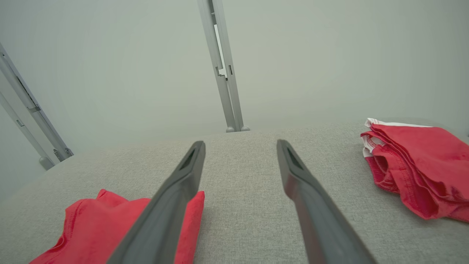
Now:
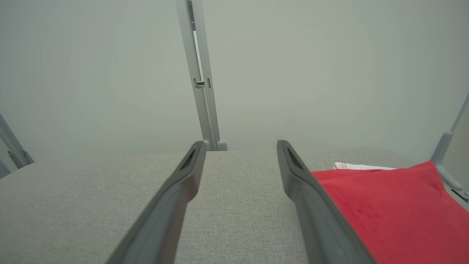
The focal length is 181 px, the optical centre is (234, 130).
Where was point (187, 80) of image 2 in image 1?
[209, 70]
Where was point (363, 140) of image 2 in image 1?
[392, 118]
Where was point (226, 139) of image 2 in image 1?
[249, 124]
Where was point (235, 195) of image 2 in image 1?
[267, 161]
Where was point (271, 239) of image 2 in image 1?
hidden
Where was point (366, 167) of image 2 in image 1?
[397, 126]
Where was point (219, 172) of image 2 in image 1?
[249, 145]
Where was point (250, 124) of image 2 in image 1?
[272, 109]
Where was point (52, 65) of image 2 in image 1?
[89, 67]
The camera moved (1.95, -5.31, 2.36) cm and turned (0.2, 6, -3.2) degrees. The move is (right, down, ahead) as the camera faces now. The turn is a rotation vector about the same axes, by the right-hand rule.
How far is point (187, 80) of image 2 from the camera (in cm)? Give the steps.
Match in image 1: (209, 70)
Lens distortion: small
Without the rotation = (209, 70) rotated by (-0.2, -6, 3.2) degrees = (193, 68)
Shift in y = 68 − 80 = -12 px
Pixels from centre = 68 − 130 = -62 px
Depth = (focal length × move down − pixels from centre × move ahead) / shift = (181 × (-5.31) − (-62) × 2.36) / (-12) = (-961.11 − (-146.32)) / (-12) = -814.79 / (-12) = 67.9 cm
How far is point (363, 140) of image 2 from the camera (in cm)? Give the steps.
Match in image 1: (392, 118)
Lens distortion: too large to triangulate
Depth ≈ 71.9 cm
